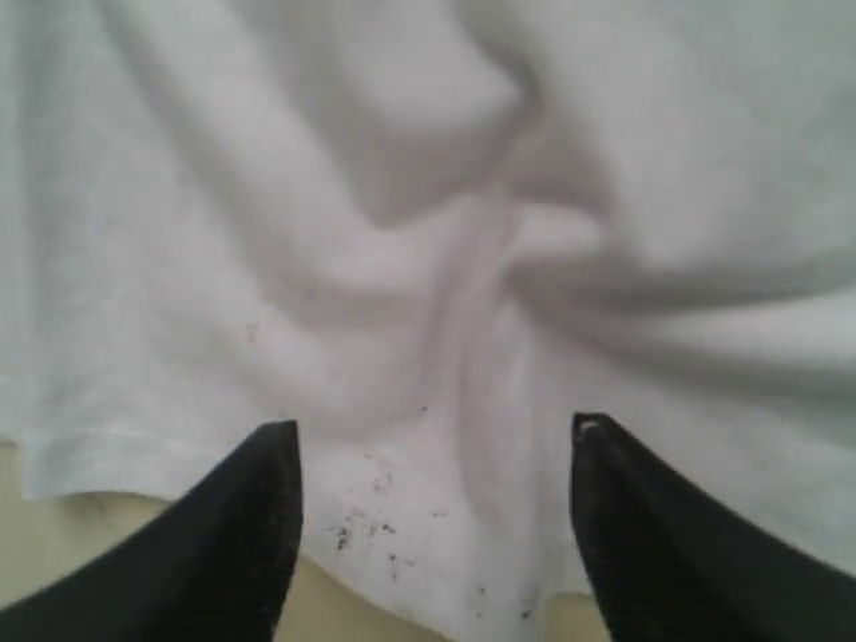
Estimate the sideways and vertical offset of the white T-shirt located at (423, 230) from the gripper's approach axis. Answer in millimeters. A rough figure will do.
left: 2 mm and up: 35 mm

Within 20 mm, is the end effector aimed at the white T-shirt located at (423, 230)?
no

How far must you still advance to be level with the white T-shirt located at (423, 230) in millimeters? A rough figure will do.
35 mm

